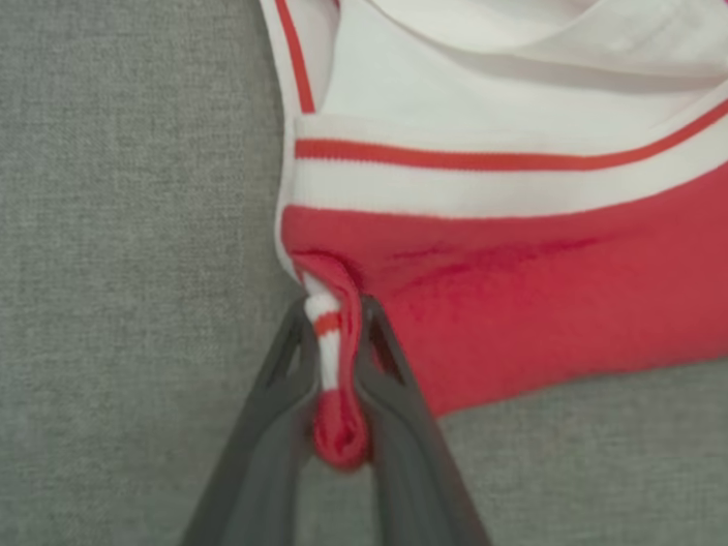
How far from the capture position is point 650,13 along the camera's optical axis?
0.466ft

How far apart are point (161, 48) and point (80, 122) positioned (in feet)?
0.104

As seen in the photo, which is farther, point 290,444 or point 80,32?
point 80,32

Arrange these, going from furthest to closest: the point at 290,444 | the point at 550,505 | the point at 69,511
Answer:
the point at 550,505
the point at 69,511
the point at 290,444

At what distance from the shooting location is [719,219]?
147mm

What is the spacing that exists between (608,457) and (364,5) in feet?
0.443

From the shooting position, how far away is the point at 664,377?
5.41 inches

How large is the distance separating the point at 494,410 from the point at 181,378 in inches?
3.01

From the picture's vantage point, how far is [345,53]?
133mm

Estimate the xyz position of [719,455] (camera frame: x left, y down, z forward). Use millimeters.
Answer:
(-93, 48, 136)

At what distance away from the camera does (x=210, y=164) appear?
0.423 ft

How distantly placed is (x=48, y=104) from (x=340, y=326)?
0.101m

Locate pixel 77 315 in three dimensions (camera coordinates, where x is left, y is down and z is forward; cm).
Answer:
(6.8, 1.0, 11.3)

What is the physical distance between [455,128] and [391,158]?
24mm

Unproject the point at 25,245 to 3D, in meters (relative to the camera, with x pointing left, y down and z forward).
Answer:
(0.082, -0.007, 0.115)

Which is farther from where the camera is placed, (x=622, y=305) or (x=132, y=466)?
(x=622, y=305)

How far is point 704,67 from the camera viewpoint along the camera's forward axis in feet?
0.489

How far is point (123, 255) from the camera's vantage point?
119 millimetres

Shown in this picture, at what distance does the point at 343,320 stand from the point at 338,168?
35mm

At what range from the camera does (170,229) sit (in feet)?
0.402

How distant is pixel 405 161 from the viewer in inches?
4.67

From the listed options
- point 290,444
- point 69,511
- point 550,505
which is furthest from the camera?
point 550,505

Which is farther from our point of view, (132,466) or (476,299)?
(476,299)
